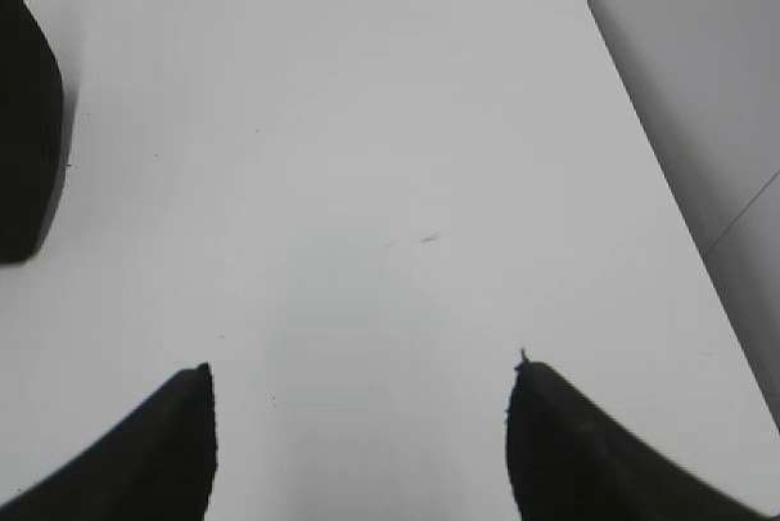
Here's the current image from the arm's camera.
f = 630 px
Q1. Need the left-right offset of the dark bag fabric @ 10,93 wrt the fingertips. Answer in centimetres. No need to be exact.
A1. left: 19 cm

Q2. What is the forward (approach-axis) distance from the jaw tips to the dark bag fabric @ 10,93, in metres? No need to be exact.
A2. around 0.27 m

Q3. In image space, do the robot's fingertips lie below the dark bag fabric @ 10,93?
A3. yes

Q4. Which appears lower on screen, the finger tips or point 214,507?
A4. point 214,507

